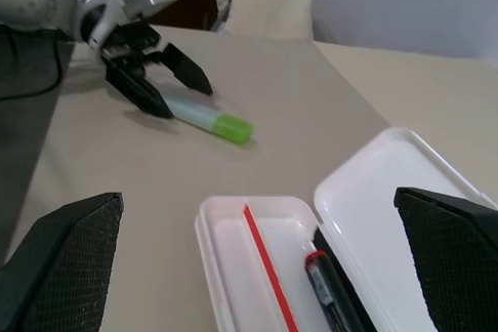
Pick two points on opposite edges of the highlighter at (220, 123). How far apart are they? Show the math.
Real size ≈ 9.5 cm
Endpoints: (165, 102), (251, 136)
Size in pixels = √((251 - 165)² + (136 - 102)²) = 92 px
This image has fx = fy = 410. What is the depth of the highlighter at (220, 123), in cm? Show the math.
Distance = focal length · real size / size in pixels = 410 · 9.5 / 92 = 42.3 cm
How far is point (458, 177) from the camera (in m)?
0.231
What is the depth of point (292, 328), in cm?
23.8
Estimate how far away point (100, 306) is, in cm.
8.5
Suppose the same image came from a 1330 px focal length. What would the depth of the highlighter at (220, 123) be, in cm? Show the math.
Distance = focal length · real size / size in pixels = 1330 · 9.5 / 92 = 137.3 cm
